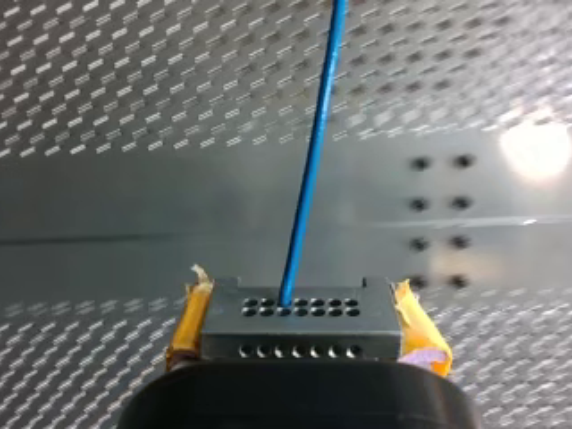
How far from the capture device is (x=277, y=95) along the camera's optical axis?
39.8 centimetres

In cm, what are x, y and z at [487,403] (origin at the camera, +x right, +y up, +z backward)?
(16.0, -15.0, -42.5)

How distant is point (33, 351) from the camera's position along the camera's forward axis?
1.462ft

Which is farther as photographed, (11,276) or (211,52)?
(11,276)

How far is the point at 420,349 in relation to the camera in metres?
0.113

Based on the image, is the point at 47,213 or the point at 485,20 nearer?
the point at 485,20

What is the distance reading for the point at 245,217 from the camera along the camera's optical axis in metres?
0.414

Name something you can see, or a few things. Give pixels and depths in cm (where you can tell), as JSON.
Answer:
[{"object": "blue cable", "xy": [315, 161]}, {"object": "connector", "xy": [302, 333], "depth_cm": 10.5}]

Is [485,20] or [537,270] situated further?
[537,270]

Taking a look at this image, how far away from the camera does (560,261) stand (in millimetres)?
402

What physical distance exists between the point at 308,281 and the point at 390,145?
0.121 m

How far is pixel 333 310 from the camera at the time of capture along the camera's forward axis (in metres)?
0.112

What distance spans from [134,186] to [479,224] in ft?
0.864

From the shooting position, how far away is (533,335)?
414 mm

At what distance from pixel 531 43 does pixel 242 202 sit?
23.5 centimetres

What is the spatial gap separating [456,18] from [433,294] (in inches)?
7.89

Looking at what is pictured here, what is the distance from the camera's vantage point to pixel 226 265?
1.385 feet

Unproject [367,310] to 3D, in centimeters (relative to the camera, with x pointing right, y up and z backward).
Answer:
(1.7, -2.0, -11.2)
